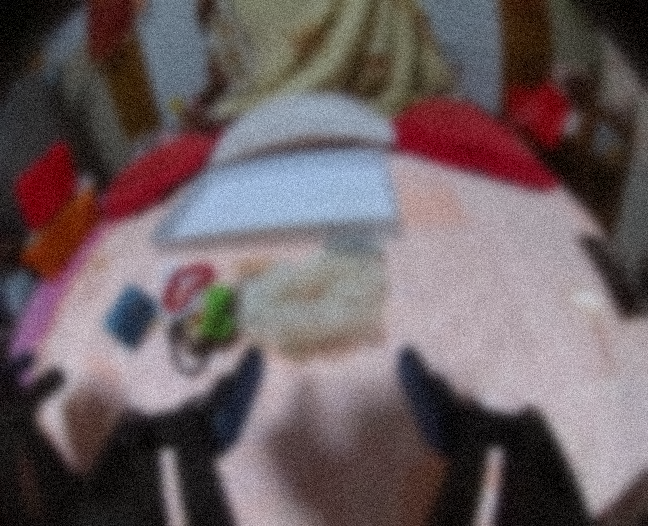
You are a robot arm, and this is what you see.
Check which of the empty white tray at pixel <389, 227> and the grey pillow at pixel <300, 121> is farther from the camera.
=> grey pillow
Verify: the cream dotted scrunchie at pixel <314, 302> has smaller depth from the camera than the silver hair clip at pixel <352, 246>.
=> Yep
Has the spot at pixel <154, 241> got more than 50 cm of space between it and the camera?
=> Nope
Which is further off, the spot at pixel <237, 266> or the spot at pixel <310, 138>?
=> spot at pixel <310, 138>
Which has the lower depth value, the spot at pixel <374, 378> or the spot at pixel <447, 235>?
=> spot at pixel <374, 378>
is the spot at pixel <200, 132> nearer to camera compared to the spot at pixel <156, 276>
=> Nope
